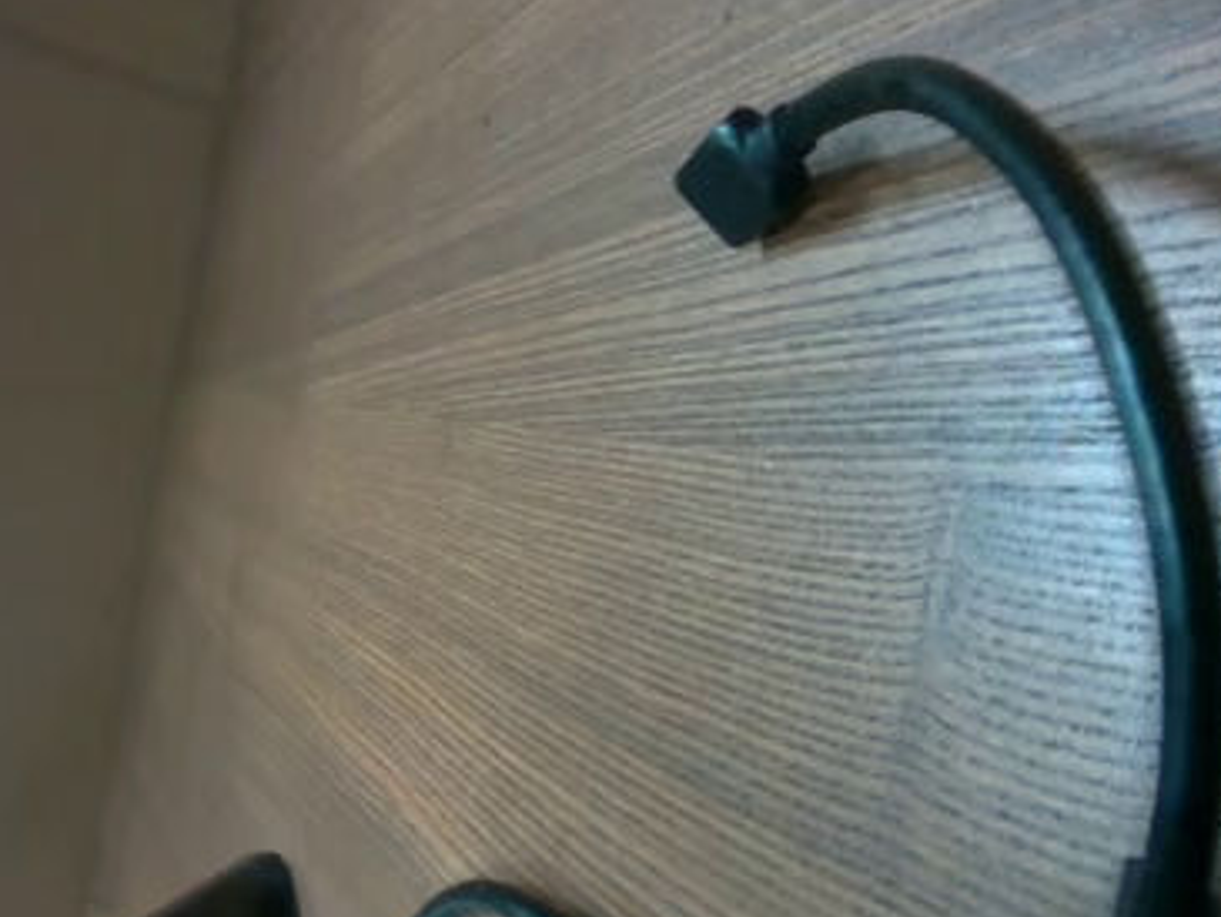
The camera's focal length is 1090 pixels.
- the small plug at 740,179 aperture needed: 1.7 centimeters
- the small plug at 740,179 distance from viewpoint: 16.0 centimeters
